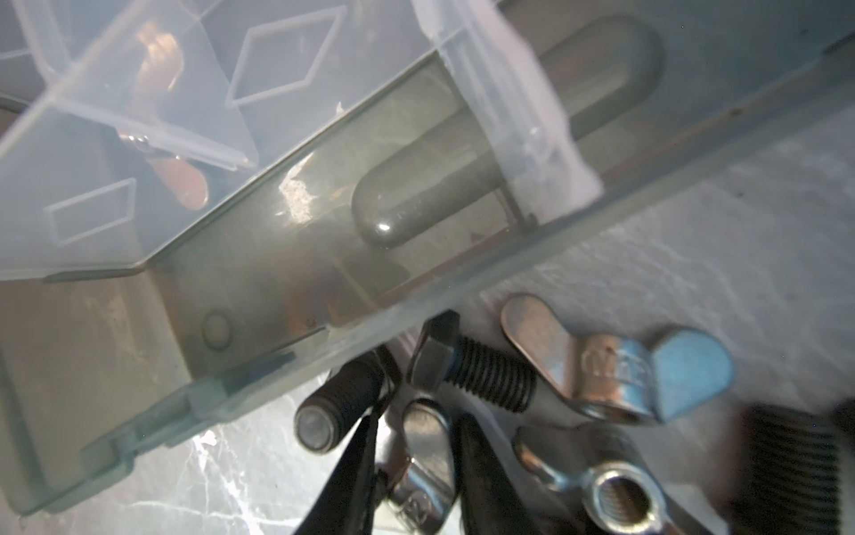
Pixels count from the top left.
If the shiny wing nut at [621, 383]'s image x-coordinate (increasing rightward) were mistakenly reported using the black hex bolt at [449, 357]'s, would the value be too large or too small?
Too small.

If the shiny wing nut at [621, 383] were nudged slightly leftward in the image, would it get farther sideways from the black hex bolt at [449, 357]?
No.

